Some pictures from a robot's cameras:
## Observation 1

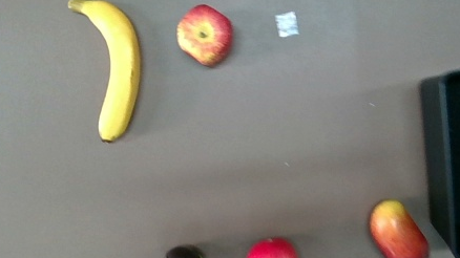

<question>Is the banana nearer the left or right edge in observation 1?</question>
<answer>Left.</answer>
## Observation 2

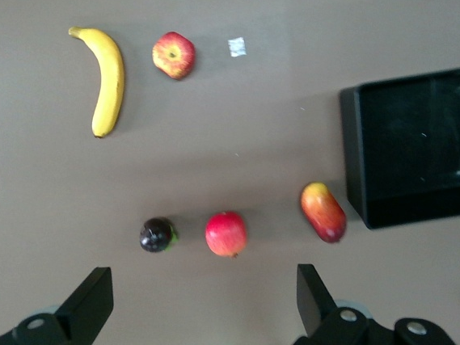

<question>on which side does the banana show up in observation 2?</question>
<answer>Left.</answer>
